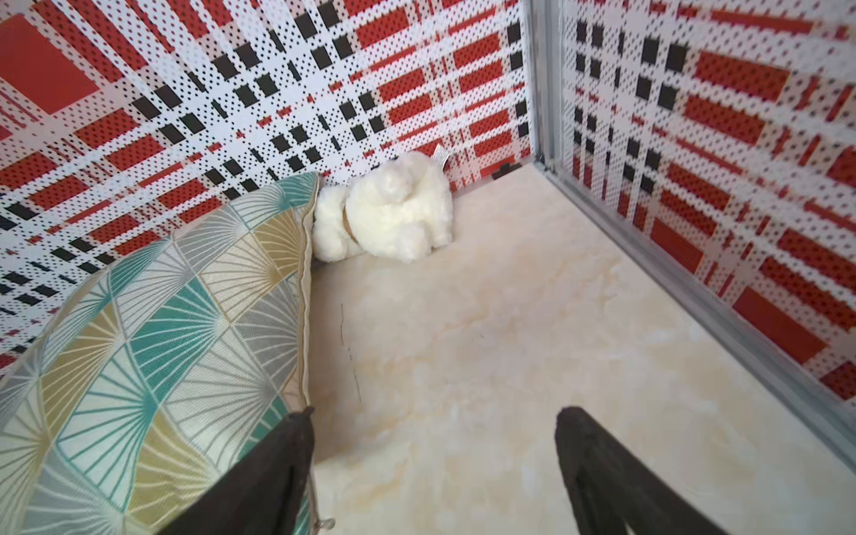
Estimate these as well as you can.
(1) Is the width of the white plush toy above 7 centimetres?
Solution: yes
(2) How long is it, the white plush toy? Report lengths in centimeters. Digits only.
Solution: 20.2
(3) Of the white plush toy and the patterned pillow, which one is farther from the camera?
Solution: white plush toy
